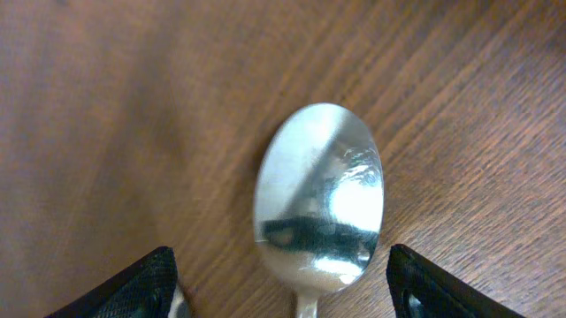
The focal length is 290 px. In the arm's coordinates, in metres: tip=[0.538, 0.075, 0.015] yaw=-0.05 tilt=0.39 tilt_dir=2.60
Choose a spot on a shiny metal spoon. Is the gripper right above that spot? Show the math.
Shiny metal spoon: at (319, 188)
Going straight down, the gripper lands at: (286, 252)
Offset right in the picture ≈ 0.011 m
Offset up in the picture ≈ 0.025 m
Picture right, in the arm's axes = (cos(yaw), sin(yaw)) = (cos(-0.05), sin(-0.05)) = (0.999, -0.050)
Picture up, in the arm's axes = (-sin(yaw), cos(yaw)) = (0.050, 0.999)
Move = offset right × picture right + offset up × picture up = 0.011 × (0.999, -0.050) + 0.025 × (0.050, 0.999) = (0.012, 0.024) m
Goal = tip + move = (0.538, 0.075) + (0.012, 0.024) = (0.550, 0.099) m
Length of the move = √(0.012² + 0.024²) = 0.027 m
Lined up (within 0.02 m)? 0.027 ≥ 0.02, so no
